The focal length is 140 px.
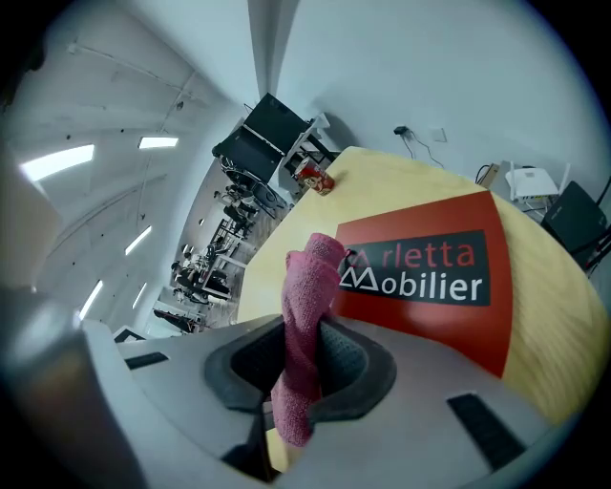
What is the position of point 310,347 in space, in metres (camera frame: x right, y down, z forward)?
(0.005, 0.072, 0.085)

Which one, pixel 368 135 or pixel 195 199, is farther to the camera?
pixel 195 199

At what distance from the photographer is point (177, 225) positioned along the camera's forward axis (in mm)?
4217

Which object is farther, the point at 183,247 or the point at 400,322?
the point at 183,247

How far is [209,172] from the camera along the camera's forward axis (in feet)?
12.39

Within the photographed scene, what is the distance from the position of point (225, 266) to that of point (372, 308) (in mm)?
4454

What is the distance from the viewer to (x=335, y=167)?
0.36m

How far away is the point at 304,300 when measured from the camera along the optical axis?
88mm

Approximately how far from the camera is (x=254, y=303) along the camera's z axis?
37.3 centimetres

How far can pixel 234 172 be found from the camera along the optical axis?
6.186 feet

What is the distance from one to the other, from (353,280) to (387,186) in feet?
0.52

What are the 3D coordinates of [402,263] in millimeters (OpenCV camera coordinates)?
(84, 19, 107)

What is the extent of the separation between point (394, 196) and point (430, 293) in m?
0.15

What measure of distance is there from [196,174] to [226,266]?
120.39 inches

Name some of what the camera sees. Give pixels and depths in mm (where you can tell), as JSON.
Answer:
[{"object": "red book", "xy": [450, 287]}, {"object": "pink cloth", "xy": [307, 326], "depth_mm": 86}]

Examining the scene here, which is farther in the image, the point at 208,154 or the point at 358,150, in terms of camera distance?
the point at 208,154

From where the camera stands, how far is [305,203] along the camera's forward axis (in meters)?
0.41

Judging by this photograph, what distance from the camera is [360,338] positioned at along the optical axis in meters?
0.07
